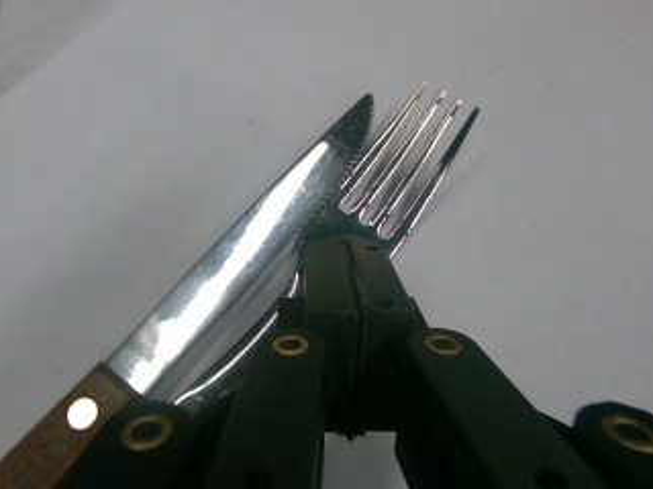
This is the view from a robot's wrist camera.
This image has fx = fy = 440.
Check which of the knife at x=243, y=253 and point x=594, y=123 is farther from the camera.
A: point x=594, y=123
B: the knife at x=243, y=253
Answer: A: point x=594, y=123
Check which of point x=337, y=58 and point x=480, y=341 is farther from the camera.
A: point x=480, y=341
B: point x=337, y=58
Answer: B: point x=337, y=58
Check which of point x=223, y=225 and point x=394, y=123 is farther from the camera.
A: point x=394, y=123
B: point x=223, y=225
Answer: A: point x=394, y=123
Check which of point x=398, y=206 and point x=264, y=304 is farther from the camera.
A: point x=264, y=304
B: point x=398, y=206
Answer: B: point x=398, y=206
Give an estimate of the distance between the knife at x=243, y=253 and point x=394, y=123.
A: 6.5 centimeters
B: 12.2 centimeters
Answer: A: 6.5 centimeters
